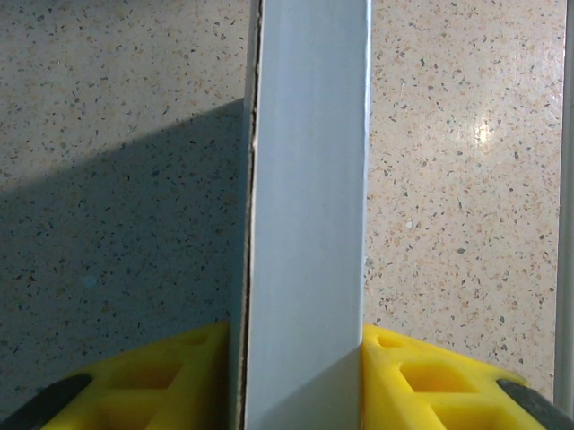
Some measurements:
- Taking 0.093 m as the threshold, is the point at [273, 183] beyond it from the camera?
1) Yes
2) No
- 2) No
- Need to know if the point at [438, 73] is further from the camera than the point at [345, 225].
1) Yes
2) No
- 1) Yes
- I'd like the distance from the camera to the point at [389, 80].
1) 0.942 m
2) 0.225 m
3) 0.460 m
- 2) 0.225 m
